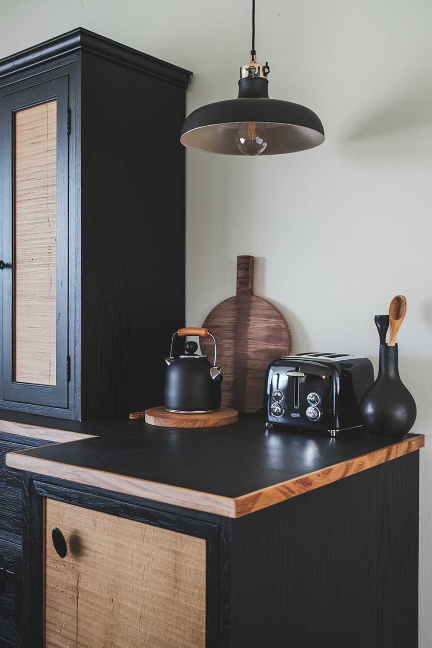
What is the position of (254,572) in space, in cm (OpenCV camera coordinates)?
(7, 45, 112)

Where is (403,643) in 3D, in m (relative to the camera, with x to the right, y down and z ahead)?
(0.49, 0.84, 1.63)

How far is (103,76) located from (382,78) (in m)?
0.86

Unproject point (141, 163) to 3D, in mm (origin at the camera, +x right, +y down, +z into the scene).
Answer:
(-251, -543, 2105)

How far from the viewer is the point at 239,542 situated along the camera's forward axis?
109 cm

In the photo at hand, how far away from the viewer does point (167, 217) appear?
7.27ft

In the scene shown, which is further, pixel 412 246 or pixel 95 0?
pixel 95 0

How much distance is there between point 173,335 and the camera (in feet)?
6.70

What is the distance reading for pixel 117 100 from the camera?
202 centimetres

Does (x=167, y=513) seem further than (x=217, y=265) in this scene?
No

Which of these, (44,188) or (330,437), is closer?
(330,437)

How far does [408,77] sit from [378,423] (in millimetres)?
979

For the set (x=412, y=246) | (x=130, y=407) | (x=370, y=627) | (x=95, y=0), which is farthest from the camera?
(x=95, y=0)

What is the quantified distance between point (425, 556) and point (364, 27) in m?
1.53

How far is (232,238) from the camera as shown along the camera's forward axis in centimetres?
217

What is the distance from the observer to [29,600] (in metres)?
1.42

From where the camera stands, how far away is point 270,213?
206 cm

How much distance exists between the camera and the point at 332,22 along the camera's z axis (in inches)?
74.9

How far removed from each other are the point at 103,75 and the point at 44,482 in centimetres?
128

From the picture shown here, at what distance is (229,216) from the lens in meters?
2.18

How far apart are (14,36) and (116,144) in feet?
4.07

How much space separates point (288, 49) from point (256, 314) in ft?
2.84

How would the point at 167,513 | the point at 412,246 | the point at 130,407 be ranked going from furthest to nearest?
the point at 130,407
the point at 412,246
the point at 167,513
